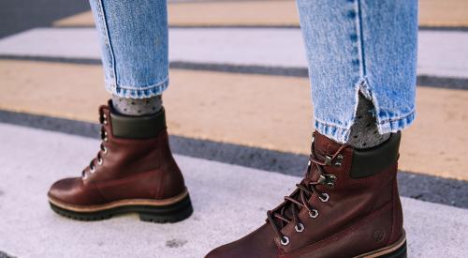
From where the picture was taken, the lugged rubber sole near x=131, y=205 is about 151 centimeters away.
The actual distance between the brown leather boot near x=127, y=174 and the polka dot sock near x=365, y=127 is close to 50 centimeters.
Looking through the camera, the brown leather boot near x=127, y=174 is about 148 centimeters away.
Judging by eye, the light brown boot midsole near x=119, y=204 is 151 centimeters from the camera.
The scene depth at the polka dot sock near x=365, y=127 is 119 centimeters.
